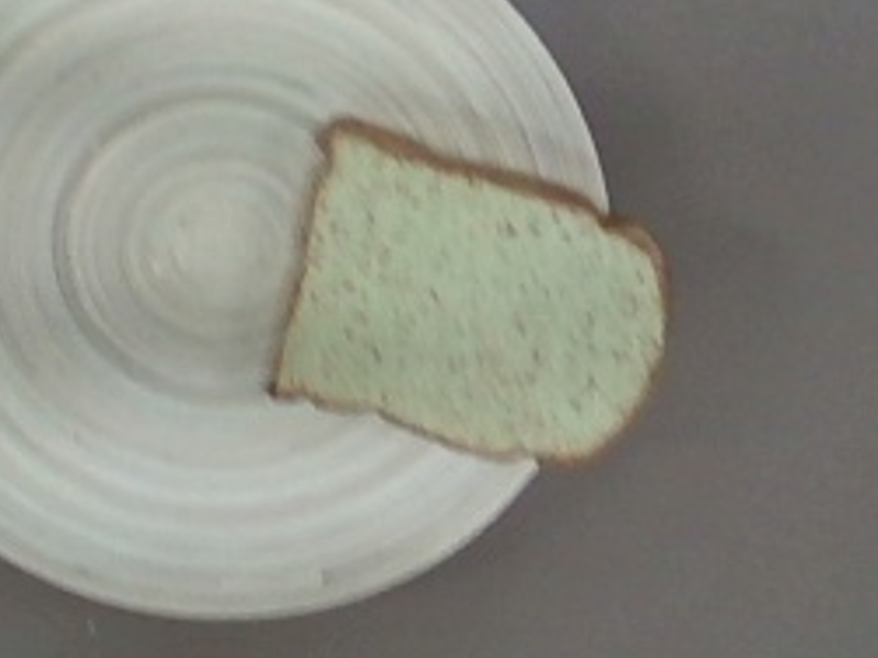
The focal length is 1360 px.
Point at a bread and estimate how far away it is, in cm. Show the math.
Pixel: (466, 299)
Endpoints: (302, 254), (657, 360)
Apparent size = √((657 − 302)² + (360 − 254)²) = 370 px
True size ≈ 14.0 cm
Distance from the camera = focal length × true size / apparent size = 1360 × 14.0 / 370 = 51.5 cm
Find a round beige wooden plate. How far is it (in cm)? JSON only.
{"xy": [92, 250], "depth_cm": 54.3}
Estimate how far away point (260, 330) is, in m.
0.557
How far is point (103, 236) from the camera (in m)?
0.542
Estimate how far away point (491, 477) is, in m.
0.552
